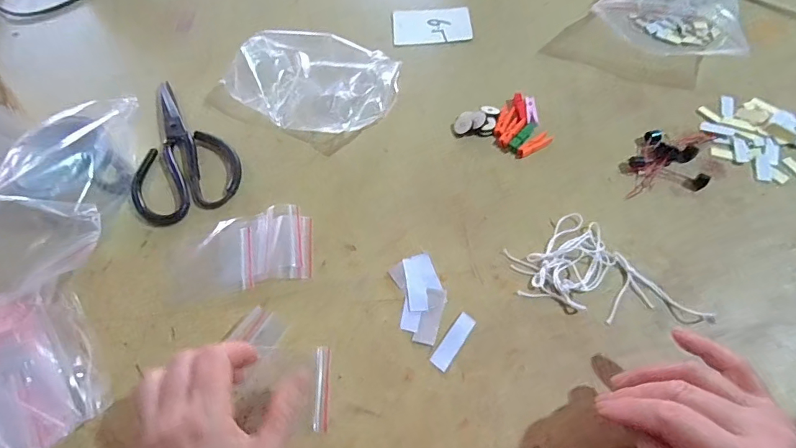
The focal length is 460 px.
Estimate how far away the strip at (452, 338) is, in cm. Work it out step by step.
Edge pixels: (470, 315), (436, 368)
Real size parallel to the image plane ≈ 4.8 cm
Size in the image = √((470 − 436)² + (368 − 315)²) = 63 px
Distance = focal length × real size / size in the image = 460 × 4.8 / 63 = 35.0 cm
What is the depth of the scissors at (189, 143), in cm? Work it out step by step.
Edge pixels: (165, 81), (165, 227)
Real size parallel to the image plane ≈ 14.8 cm
Size in the image = 227 − 81 = 146 px
Distance = focal length × real size / size in the image = 460 × 14.8 / 146 = 46.6 cm
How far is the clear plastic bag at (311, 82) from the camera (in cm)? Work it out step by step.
Edge pixels: (224, 75), (398, 91)
Real size parallel to the image plane ≈ 18.2 cm
Size in the image = √((398 − 224)² + (91 − 75)²) = 175 px
Distance = focal length × real size / size in the image = 460 × 18.2 / 175 = 47.8 cm
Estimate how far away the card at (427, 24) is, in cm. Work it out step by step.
Edge pixels: (392, 29), (472, 25)
Real size parallel to the image plane ≈ 9.4 cm
Size in the image = √((472 − 392)² + (29 − 25)²) = 80 px
Distance = focal length × real size / size in the image = 460 × 9.4 / 80 = 54.0 cm
